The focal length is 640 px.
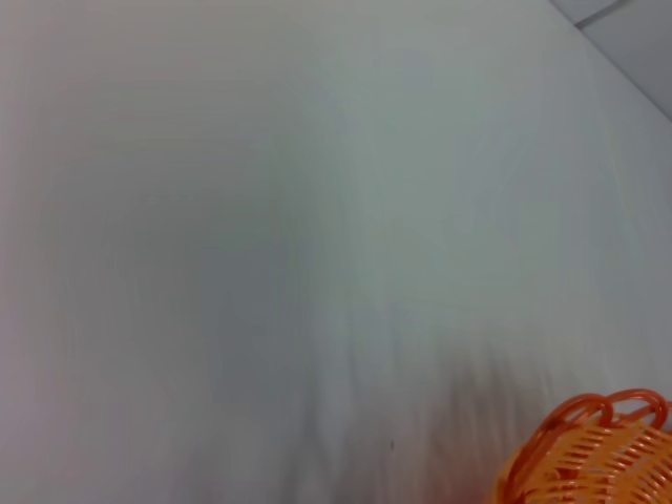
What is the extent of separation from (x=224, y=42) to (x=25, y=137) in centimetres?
8.3

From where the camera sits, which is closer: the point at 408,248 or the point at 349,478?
the point at 349,478

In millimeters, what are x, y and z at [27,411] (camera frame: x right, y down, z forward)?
(-63, 33, 135)

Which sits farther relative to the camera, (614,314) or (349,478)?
(614,314)

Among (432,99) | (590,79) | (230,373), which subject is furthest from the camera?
(590,79)

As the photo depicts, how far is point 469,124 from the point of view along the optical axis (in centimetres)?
32.7

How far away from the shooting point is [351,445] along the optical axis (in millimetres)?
196

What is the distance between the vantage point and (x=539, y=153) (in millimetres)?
382

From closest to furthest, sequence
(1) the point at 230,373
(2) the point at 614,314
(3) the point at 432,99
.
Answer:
(1) the point at 230,373 → (3) the point at 432,99 → (2) the point at 614,314

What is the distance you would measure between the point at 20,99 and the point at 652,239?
462 millimetres

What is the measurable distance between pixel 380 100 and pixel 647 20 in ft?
1.10

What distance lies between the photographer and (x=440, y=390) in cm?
23.9

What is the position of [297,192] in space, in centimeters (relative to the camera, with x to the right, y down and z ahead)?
(-1.1, -2.1, 21.8)

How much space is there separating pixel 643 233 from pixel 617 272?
0.08 meters

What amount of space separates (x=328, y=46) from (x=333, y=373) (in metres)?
0.13

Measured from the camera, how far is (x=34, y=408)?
13.6cm

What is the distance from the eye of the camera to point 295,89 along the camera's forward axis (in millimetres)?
235

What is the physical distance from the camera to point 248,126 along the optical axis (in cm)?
21.1

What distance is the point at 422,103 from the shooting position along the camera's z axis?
11.79 inches

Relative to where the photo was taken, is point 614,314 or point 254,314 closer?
point 254,314

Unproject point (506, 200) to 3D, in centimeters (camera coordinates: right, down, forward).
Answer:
(9.2, -2.8, 33.2)

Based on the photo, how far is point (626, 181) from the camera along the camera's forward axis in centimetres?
48.8

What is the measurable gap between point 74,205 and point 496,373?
0.600 ft
